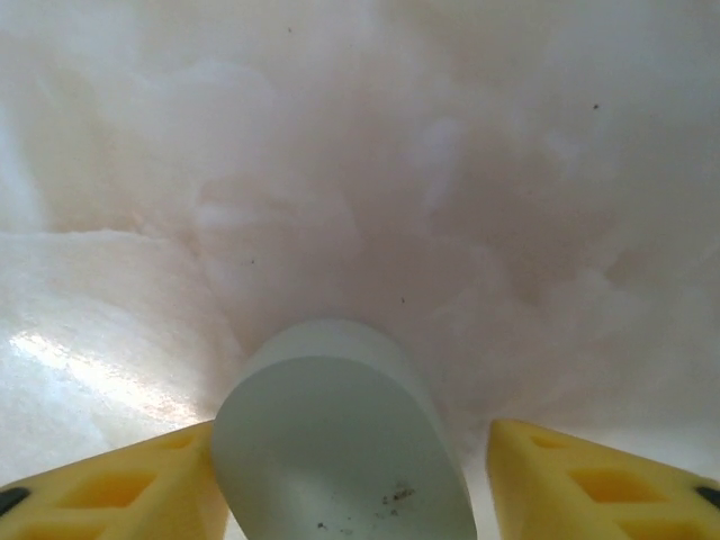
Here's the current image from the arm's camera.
**The surface at column 248, row 118 is how far from the camera (centimeters)? A rough figure will do. Use a full sentence.**
The depth of the surface at column 248, row 118 is 9 centimeters.

**Depth of the surface at column 181, row 397 from the viewer (centimeters)? A rough figure will do. Use a full sentence.**
The depth at the surface at column 181, row 397 is 10 centimeters.

**Give me the depth of the surface at column 331, row 407. (Unit: centimeters) A rough figure will do. Use a full sentence.**
The camera is separated from the surface at column 331, row 407 by 7 centimeters.

**In this picture, how far from the camera is the surface at column 468, row 297 (centimeters)? A rough figure will do. Use a full sentence.**
The distance between the lens and the surface at column 468, row 297 is 9 centimeters.

**camera to the surface at column 396, row 503 distance pls
(Unit: centimeters) A rough figure will do. Use a full sentence.**
Relative to the camera, the surface at column 396, row 503 sits at a depth of 8 centimeters.

